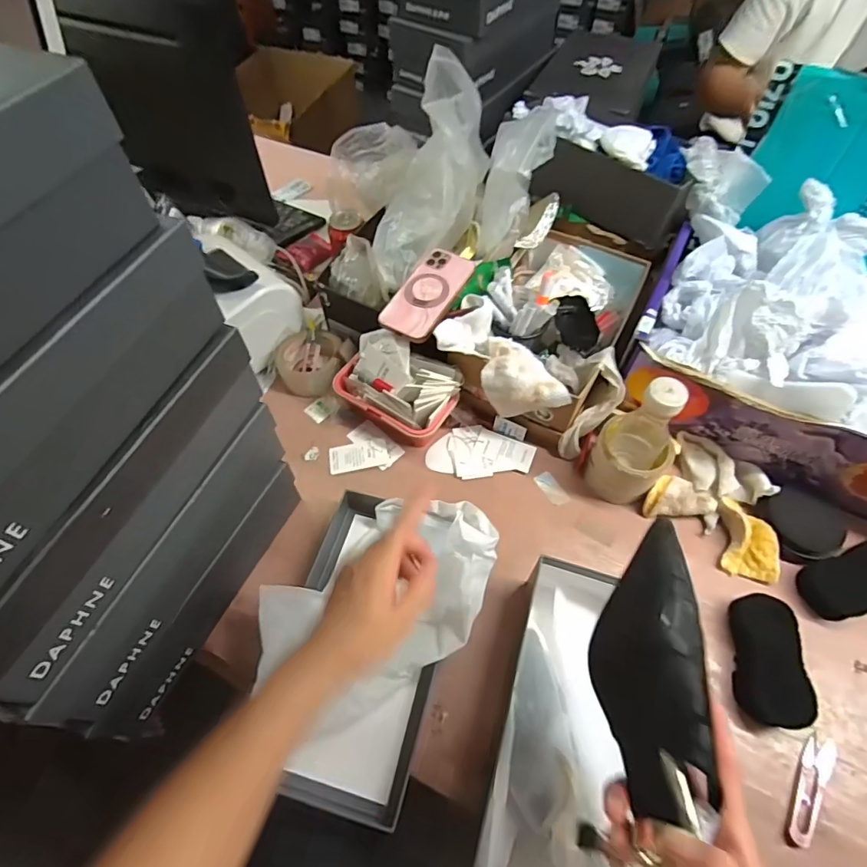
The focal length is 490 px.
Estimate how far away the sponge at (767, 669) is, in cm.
52.0
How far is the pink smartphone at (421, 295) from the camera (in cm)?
65.8
